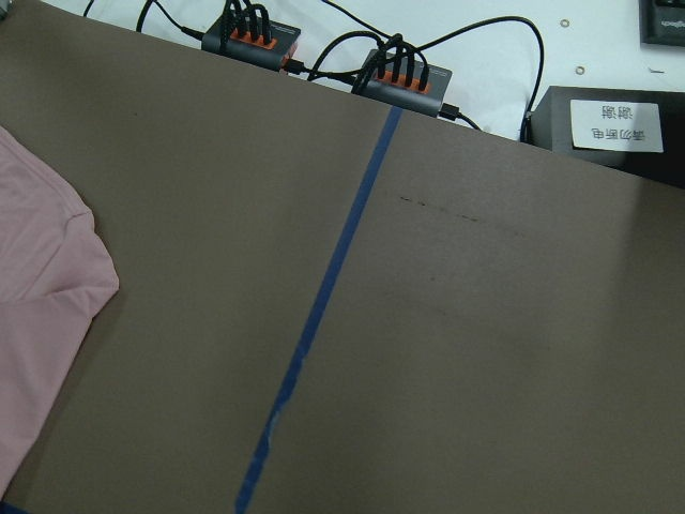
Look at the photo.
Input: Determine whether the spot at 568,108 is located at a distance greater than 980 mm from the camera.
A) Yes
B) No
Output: B) No
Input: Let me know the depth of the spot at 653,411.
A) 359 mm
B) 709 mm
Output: A) 359 mm
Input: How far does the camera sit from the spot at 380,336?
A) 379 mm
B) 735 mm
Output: A) 379 mm
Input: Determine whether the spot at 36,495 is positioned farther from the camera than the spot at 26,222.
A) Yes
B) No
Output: B) No
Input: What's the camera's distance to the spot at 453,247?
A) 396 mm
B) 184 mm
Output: A) 396 mm
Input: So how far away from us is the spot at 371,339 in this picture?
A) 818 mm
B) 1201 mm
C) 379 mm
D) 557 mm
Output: C) 379 mm
